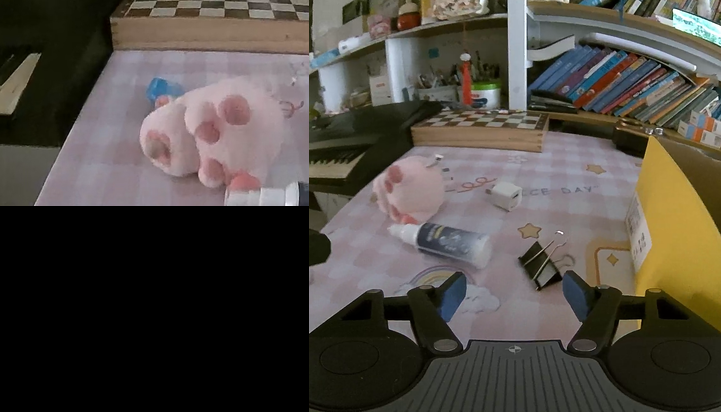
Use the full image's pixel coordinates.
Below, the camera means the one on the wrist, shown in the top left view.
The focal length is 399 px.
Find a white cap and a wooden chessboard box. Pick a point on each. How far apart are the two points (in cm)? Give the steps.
White cap: at (266, 204), depth ≈ 26.0 cm
Wooden chessboard box: at (223, 22), depth ≈ 47.3 cm
Offset across the image ≈ 18.3 cm
Depth offset = 47.3 − 26.0 = 21.3 cm
Distance = √(offset across the image² + depth offset²) = √(18.3² + 21.3²) = 28.1 cm
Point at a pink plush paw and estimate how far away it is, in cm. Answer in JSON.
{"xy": [209, 131], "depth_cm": 27.5}
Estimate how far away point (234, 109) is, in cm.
26.3
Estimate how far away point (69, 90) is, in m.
0.408
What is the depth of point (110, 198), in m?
0.299
